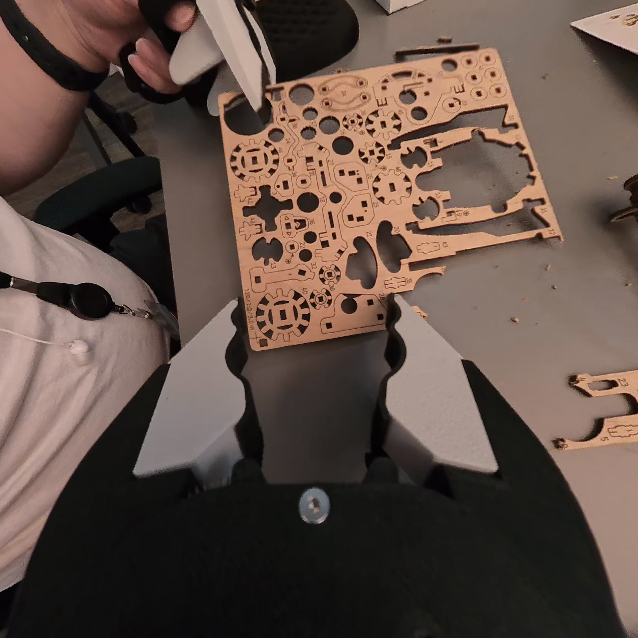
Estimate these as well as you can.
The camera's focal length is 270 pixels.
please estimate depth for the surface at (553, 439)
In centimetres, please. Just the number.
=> 12.2
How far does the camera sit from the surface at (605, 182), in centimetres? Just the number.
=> 16.3
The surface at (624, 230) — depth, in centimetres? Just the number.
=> 15.0
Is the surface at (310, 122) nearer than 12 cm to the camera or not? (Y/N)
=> N.
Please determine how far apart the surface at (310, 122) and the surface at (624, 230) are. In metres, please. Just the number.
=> 0.192
